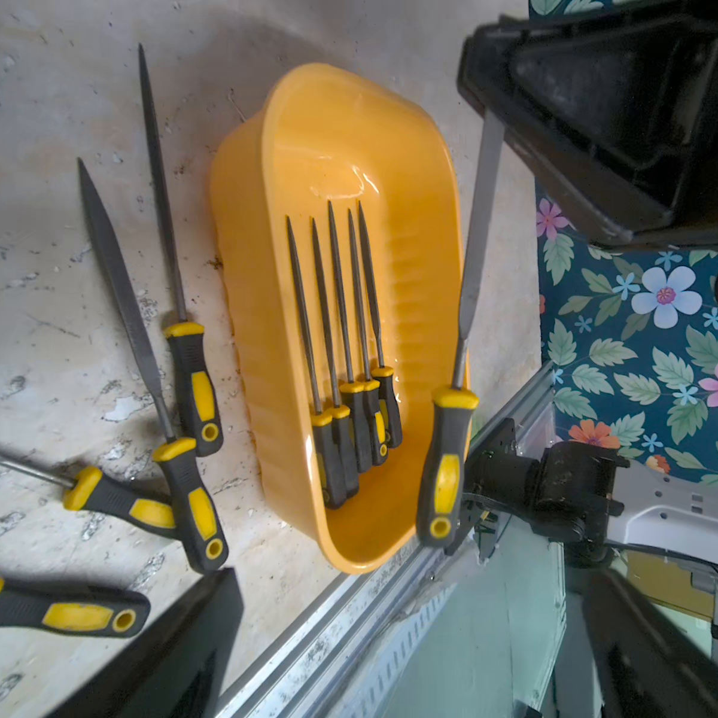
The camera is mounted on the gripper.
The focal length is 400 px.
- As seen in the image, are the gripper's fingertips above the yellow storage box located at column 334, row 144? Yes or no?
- no
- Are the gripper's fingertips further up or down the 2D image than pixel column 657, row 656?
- up
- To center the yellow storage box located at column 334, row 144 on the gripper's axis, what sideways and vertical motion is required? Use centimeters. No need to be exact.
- left: 6 cm, then up: 9 cm
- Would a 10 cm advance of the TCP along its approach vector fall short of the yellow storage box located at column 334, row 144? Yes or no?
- yes
